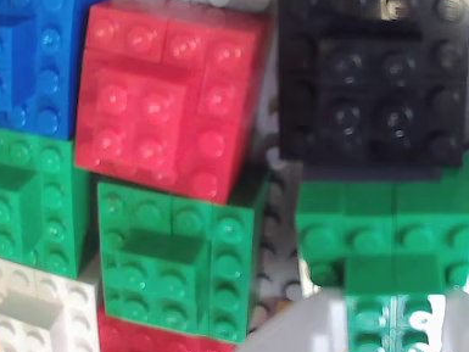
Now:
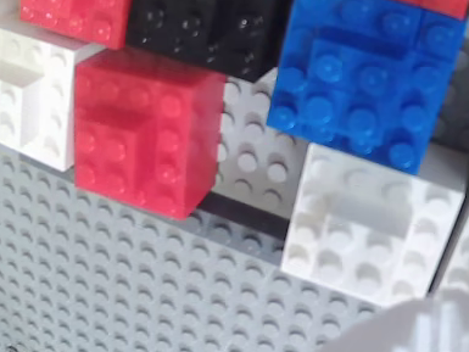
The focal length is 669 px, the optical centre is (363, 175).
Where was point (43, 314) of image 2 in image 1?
out of view
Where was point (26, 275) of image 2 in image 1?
out of view
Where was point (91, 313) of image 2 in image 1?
out of view
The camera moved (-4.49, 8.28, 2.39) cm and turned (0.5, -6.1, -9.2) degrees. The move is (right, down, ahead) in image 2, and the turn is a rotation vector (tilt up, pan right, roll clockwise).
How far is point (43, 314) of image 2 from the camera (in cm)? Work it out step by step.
Match in image 1: out of view, so can't triangulate
Depth by eye ≈ 20.3 cm
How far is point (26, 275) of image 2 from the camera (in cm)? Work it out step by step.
Match in image 1: out of view, so can't triangulate
Depth by eye ≈ 19.5 cm
